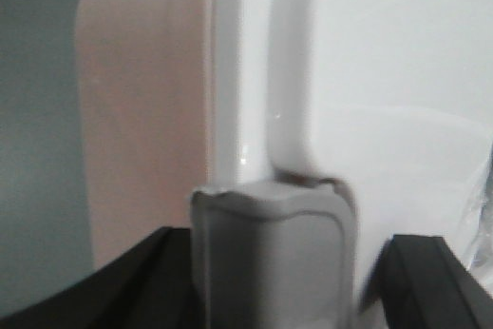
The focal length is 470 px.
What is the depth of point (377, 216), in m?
0.113
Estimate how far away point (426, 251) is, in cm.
10.4
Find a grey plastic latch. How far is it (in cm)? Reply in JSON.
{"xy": [275, 241], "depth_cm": 8.4}
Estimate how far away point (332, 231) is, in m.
0.094
